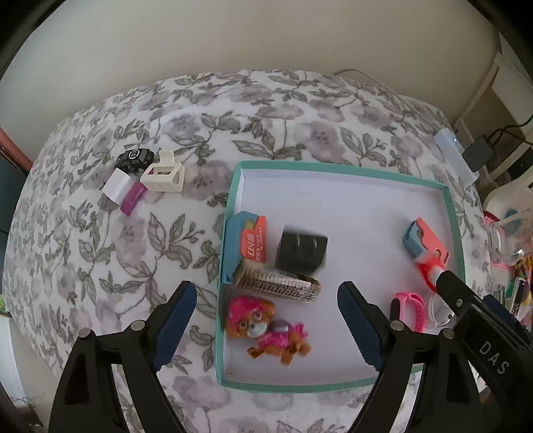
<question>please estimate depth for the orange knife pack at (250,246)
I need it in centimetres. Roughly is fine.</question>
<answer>Roughly 19 centimetres.</answer>
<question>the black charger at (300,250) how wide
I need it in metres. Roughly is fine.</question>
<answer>It measures about 0.04 metres.</answer>
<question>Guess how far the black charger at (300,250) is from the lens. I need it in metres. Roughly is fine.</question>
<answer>I'd estimate 0.16 metres.</answer>
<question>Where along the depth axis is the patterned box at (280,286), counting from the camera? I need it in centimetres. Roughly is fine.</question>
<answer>About 17 centimetres.</answer>
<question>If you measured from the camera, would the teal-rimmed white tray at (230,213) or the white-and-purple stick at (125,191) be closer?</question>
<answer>Closer: the teal-rimmed white tray</answer>
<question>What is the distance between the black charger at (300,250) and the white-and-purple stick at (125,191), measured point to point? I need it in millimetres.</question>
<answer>It comes to 247 millimetres.</answer>
